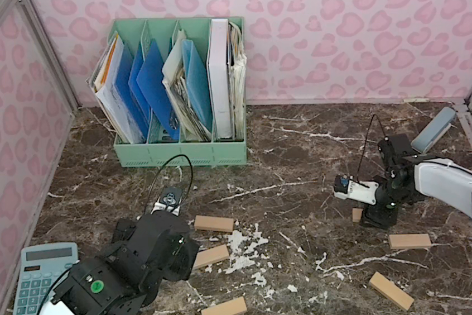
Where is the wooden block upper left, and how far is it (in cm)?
(218, 224), 98.6 cm
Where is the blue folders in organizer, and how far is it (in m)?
(144, 90), 1.008 m
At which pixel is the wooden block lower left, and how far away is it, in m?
(236, 307), 0.858 m
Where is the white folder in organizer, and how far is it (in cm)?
(219, 74), 96.1 cm
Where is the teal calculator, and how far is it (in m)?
(35, 261), 0.903 m
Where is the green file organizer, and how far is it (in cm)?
(167, 91), 97.3 cm
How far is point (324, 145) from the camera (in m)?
1.14
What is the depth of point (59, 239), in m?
0.97
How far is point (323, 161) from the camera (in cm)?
110.1
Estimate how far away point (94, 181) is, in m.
1.07
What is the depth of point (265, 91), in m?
1.25
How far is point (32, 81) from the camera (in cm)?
106.9
